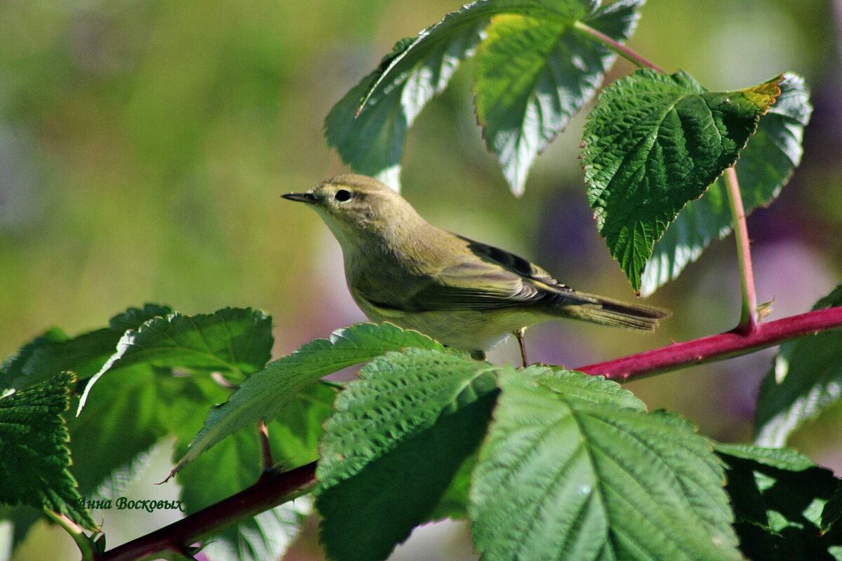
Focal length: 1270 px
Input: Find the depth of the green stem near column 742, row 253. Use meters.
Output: The depth is 0.358 m.
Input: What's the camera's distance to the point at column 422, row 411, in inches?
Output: 11.7 in, roughly.
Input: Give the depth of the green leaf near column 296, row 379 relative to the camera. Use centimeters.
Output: I'd estimate 32.1 cm.
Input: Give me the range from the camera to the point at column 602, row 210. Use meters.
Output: It's roughly 0.319 m from the lens.
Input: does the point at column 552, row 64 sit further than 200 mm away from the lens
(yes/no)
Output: yes
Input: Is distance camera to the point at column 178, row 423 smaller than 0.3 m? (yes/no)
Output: no
